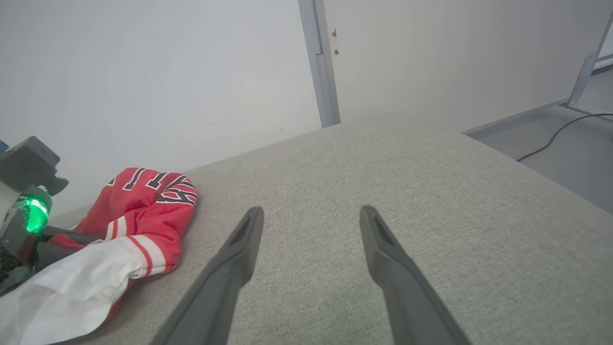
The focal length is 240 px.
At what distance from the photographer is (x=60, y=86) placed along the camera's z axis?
0.428m

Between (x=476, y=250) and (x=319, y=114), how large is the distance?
475 mm

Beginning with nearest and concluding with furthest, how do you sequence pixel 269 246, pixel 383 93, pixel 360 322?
pixel 360 322 → pixel 269 246 → pixel 383 93

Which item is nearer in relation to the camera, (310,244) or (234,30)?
(310,244)

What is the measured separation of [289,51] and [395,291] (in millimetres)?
547

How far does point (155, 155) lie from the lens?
0.537 m

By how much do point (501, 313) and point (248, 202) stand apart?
236mm

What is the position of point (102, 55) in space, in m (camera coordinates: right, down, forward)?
(-0.379, -0.217, 0.429)

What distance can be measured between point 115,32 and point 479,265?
63.0 centimetres

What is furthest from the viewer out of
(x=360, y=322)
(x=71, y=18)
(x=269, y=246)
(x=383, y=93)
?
(x=383, y=93)

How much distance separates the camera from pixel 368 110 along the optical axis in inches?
26.85

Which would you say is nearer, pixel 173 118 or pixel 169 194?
pixel 169 194

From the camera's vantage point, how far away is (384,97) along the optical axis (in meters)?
0.677

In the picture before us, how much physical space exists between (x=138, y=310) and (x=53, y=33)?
515 mm

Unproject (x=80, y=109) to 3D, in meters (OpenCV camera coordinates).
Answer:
(-0.446, -0.125, 0.455)

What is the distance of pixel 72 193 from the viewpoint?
52.4 cm

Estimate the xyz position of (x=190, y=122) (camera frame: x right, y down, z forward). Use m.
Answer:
(-0.255, -0.109, 0.527)

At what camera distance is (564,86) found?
0.821 metres

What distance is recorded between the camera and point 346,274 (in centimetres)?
18.3

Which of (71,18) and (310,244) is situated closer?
(310,244)

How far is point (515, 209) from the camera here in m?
0.203

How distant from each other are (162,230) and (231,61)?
0.401 metres

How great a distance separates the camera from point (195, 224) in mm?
261
